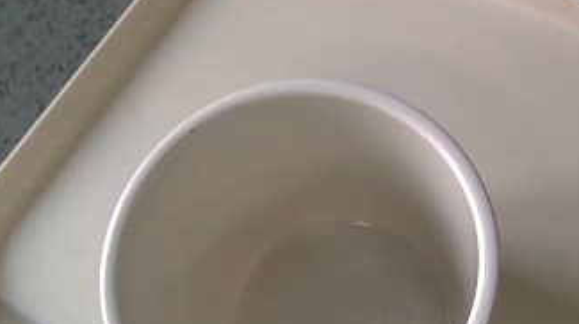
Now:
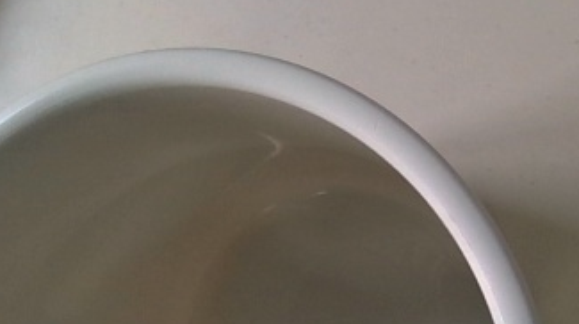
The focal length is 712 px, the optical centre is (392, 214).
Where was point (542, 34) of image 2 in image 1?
[501, 152]
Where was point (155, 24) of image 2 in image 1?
hidden
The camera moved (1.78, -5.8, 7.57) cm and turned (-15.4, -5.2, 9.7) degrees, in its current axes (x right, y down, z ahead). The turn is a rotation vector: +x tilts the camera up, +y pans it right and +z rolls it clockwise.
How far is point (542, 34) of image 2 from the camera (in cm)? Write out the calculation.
In image 1: (501, 152)
Lens distortion: small
Without the rotation = (501, 152) rotated by (15.4, 5.2, -9.7) degrees = (548, -78)
Shift in y = -78 - 34 = -112 px
Pixels from centre = -78 - 214 = -292 px
Depth = (focal length * move down - pixels from centre * move ahead) / shift = (712 * (-5.8) - (-292) * 7.57) / (-112) = (-4129.6 - (-2210.44)) / (-112) = -1919.16 / (-112) = 17.1 cm
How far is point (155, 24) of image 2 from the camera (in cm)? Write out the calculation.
In image 1: hidden, so can't triangulate
Depth by eye ≈ 19.0 cm
